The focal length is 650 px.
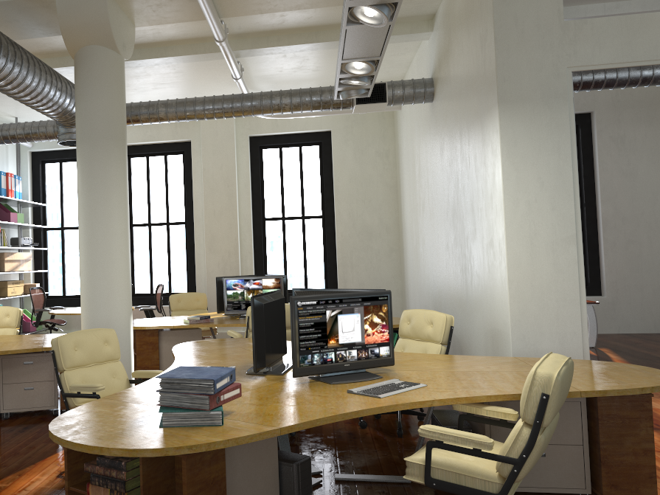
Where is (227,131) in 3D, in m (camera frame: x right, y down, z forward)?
(-1.96, -2.24, 12.53)

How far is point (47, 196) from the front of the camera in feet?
58.6

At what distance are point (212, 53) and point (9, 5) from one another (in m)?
3.06

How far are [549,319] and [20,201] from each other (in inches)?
368

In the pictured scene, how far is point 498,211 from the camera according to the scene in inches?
238

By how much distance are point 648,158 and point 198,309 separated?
330 inches

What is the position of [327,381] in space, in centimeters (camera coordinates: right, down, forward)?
(-3, 84, 423)

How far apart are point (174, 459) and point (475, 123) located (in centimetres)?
468

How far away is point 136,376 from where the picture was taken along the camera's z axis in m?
5.01

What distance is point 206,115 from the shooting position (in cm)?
871

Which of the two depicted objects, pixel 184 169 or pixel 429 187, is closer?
pixel 429 187

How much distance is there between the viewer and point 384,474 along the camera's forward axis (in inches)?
189

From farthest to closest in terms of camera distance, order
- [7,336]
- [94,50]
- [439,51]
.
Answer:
[439,51] → [7,336] → [94,50]

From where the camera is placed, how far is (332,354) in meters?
4.32

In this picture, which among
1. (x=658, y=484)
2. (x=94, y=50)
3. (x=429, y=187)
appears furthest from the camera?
(x=429, y=187)

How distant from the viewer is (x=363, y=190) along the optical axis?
1281 cm

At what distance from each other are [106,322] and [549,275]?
155 inches

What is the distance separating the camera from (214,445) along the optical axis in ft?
9.37

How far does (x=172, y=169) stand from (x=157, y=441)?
56.5 feet

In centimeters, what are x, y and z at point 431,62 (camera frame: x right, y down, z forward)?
(126, -237, 879)

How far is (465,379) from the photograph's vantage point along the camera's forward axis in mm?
4376

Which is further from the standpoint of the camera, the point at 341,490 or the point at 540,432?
the point at 341,490

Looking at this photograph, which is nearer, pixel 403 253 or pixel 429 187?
pixel 429 187
